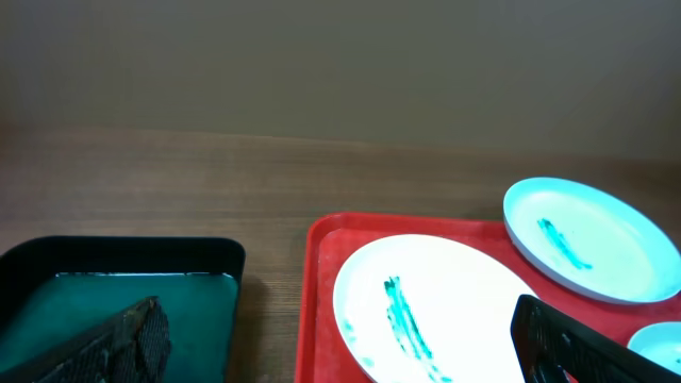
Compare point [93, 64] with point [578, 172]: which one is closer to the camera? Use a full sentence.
Looking at point [93, 64] and point [578, 172], what sits nearer the lens is point [93, 64].
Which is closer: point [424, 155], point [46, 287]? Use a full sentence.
Between point [46, 287] and point [424, 155], the nearer to the camera turns out to be point [46, 287].
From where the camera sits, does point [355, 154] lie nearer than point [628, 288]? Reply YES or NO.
NO
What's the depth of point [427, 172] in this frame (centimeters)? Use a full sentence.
The camera's distance to point [427, 172] comes out to 55.0cm.
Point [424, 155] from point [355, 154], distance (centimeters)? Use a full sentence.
The actual distance between point [424, 155] and point [355, 154] is close to 12.1cm.
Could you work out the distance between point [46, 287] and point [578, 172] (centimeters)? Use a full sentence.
Going straight from point [46, 287] to point [578, 172] covers 74.9cm.
